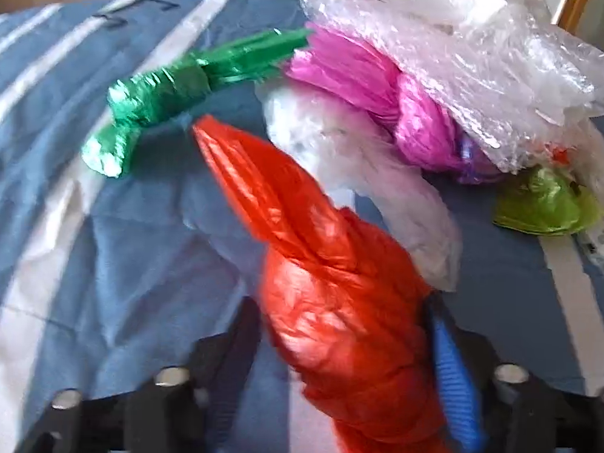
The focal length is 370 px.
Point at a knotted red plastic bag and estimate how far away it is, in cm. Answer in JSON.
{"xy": [338, 304], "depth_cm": 9.8}
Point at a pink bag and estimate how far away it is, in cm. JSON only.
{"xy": [375, 92], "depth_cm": 18.1}
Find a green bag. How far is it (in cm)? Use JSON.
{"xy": [163, 98], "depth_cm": 16.5}
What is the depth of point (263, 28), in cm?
31.8
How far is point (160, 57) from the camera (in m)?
0.258
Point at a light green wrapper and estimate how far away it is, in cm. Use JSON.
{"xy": [544, 201], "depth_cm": 18.4}
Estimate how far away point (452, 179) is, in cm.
21.0
